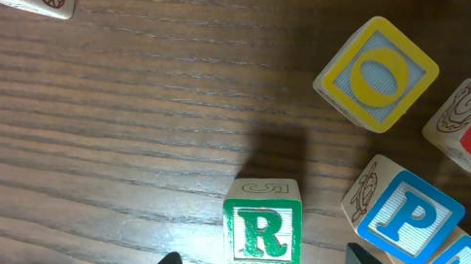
If the picture stays fixed, which way must the frame move to put the blue block at (415, 215) in the centre, right or left? -> Right.
Moving sideways, through which edge could the blue block at (415, 215) leave the frame after the shorter trip: right or left? -> Right.
